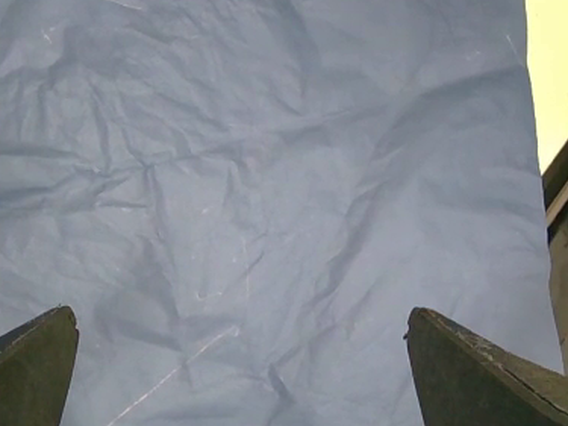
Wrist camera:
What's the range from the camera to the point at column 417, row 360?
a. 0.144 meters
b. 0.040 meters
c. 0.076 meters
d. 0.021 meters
a.
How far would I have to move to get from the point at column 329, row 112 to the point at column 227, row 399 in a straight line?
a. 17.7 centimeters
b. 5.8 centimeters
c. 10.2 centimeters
a.
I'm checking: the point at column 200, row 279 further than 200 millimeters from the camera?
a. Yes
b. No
a.
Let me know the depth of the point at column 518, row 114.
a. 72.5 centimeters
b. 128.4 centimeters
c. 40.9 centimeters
c.
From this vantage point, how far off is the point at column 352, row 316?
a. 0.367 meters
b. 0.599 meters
a.
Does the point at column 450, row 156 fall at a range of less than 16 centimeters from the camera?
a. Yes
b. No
b.
